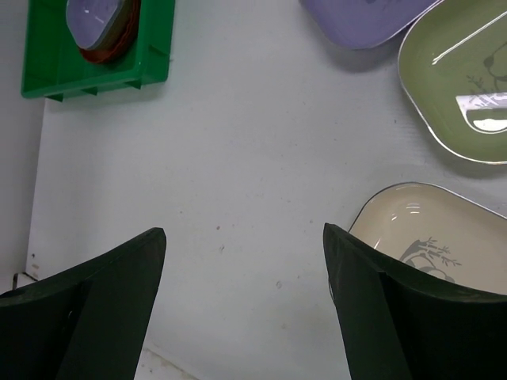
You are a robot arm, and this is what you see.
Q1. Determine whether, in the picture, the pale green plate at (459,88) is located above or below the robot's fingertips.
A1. Above

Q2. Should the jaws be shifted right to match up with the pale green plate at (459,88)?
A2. Yes

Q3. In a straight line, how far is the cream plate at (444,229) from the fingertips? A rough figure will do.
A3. Roughly 0.21 m

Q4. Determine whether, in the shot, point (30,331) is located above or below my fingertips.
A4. Below

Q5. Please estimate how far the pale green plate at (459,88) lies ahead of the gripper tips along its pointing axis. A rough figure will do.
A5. Roughly 0.16 m

